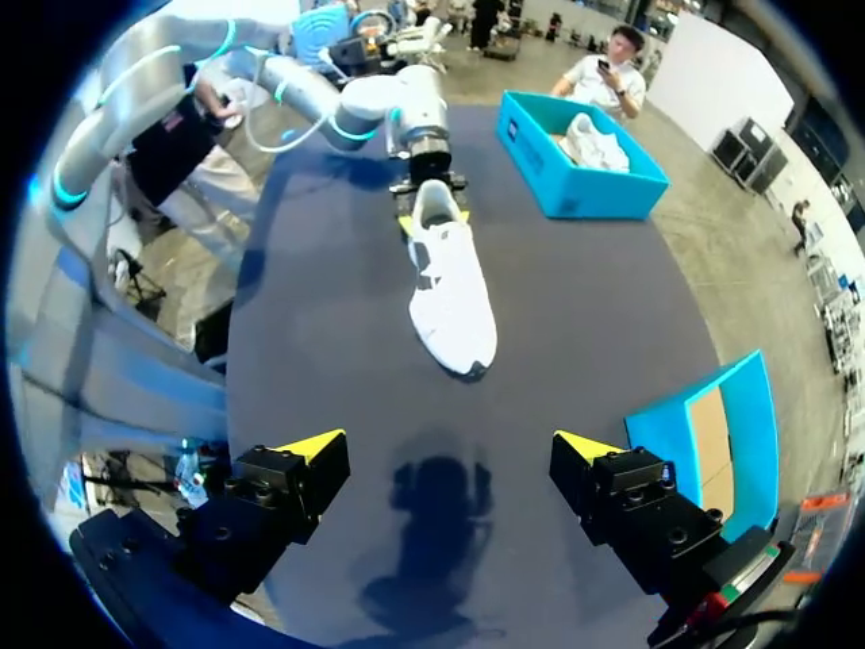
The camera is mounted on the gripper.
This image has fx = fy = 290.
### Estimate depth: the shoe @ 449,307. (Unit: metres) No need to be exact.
The depth is 0.36 m.

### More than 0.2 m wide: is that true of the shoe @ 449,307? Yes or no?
no

